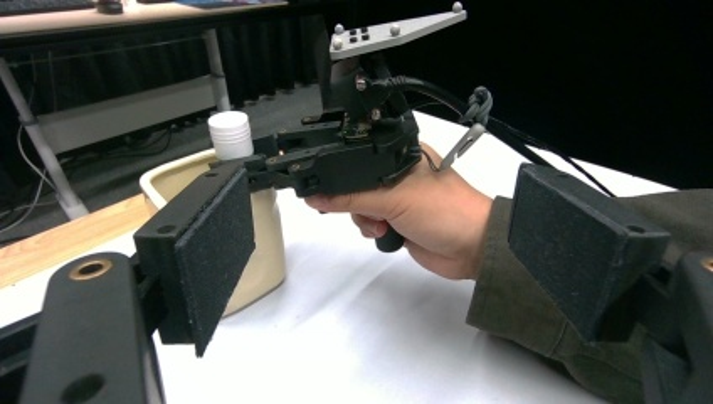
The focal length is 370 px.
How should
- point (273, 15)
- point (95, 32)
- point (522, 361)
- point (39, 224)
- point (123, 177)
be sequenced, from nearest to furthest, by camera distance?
point (522, 361) < point (95, 32) < point (273, 15) < point (39, 224) < point (123, 177)

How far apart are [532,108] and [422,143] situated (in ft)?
2.651

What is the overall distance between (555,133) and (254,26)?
6.437ft

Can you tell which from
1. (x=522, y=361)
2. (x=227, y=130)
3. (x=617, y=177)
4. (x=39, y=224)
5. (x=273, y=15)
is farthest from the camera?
(x=39, y=224)

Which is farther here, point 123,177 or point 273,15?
point 123,177

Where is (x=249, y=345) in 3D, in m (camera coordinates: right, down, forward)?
(-0.081, 0.109, 0.277)

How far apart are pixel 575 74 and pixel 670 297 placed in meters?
0.928

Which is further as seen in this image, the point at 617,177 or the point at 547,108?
the point at 547,108

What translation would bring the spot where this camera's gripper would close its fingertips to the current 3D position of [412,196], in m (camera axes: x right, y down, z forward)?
(0.032, 0.000, 0.131)

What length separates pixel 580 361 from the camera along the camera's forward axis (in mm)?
220

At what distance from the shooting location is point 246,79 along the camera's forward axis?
2.340m

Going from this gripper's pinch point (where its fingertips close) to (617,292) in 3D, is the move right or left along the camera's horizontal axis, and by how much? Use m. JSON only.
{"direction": "right", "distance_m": 0.049}

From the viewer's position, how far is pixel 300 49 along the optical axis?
2.562 m

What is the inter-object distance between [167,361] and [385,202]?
7.81 inches

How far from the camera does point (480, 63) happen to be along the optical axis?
1008mm

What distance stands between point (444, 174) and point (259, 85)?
2.418 m

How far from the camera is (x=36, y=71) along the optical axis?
1.472m

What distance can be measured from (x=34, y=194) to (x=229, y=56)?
122.9 cm

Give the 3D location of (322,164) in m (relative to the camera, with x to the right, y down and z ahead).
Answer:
(-0.021, -0.023, 0.222)

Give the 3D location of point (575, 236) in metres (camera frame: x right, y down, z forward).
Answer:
(0.051, 0.008, 0.084)

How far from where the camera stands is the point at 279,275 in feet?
1.035

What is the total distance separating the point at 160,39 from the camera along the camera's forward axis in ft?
5.981

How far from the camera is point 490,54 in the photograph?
975mm

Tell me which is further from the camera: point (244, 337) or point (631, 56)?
point (631, 56)

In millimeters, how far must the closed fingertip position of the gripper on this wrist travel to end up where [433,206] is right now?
139

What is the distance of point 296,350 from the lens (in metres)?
0.274

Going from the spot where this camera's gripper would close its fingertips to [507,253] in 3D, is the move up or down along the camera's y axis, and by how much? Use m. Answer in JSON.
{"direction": "down", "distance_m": 0.035}
